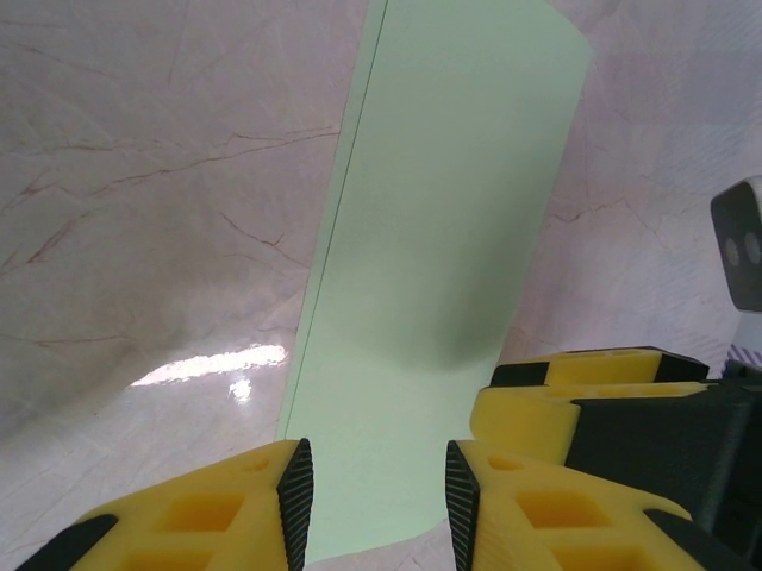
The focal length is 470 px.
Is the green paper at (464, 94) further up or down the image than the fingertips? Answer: In the image, the green paper at (464, 94) appears further up.
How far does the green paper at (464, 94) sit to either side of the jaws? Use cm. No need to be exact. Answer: To line the gripper up with the green paper, it needs to move 3 cm to the right.
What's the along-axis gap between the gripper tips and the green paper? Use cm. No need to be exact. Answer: The green paper lies ahead of the gripper tips, along the gripper axis, by 9 cm.
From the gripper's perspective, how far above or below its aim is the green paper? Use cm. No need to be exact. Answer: The gripper's vertical error to the green paper, expressed in its own frame, is 6 cm up.
